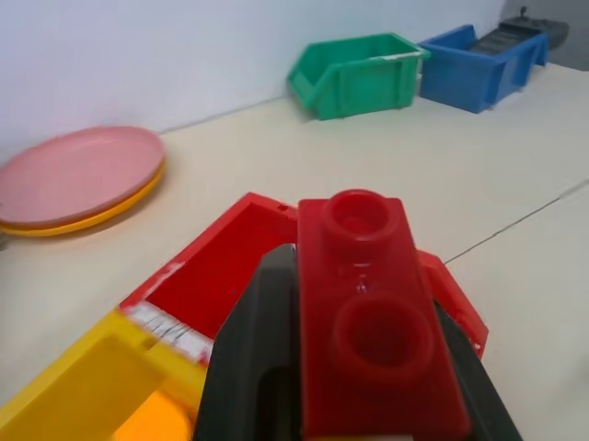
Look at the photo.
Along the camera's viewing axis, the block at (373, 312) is 59 mm out.
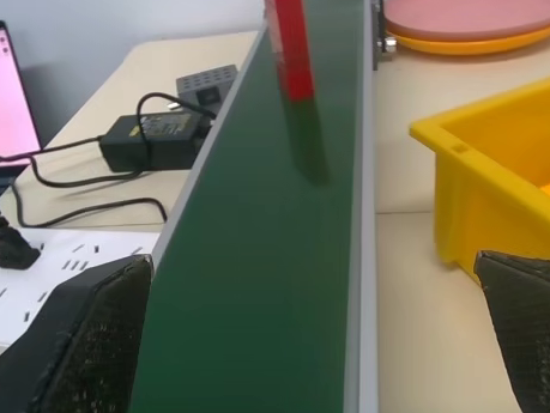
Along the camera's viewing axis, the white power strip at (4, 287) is 295 mm out.
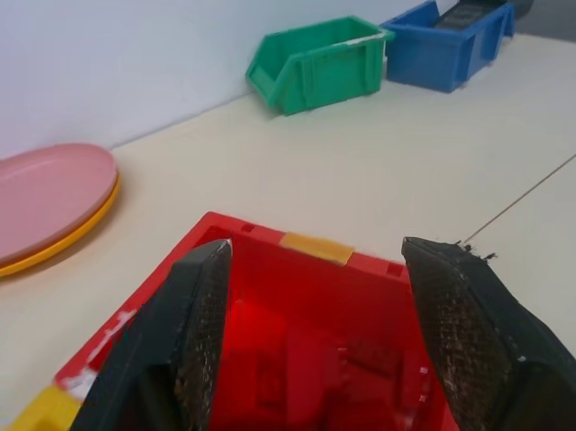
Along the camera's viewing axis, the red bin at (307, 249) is 209 mm out.
